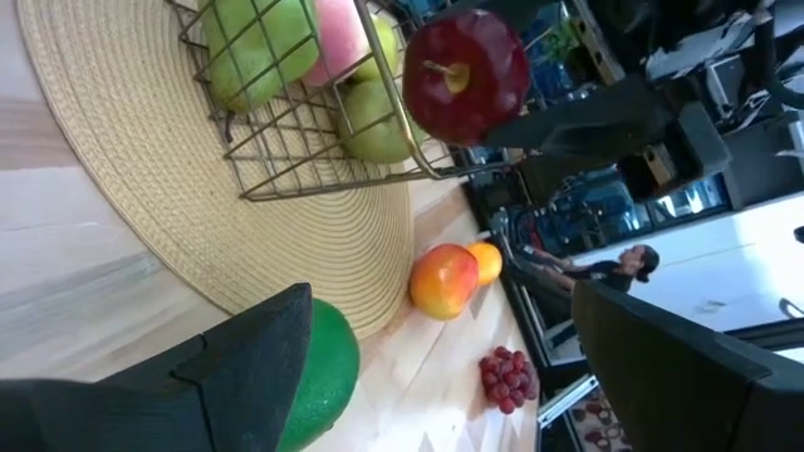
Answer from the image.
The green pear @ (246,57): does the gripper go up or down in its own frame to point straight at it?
up
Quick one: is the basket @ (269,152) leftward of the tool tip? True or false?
true
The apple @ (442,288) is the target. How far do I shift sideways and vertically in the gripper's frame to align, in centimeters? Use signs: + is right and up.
(2, -13)
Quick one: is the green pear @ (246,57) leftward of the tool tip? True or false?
true
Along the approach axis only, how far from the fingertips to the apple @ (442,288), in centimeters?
25
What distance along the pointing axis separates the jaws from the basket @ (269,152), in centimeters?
19
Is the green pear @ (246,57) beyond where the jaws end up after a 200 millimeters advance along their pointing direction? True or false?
false
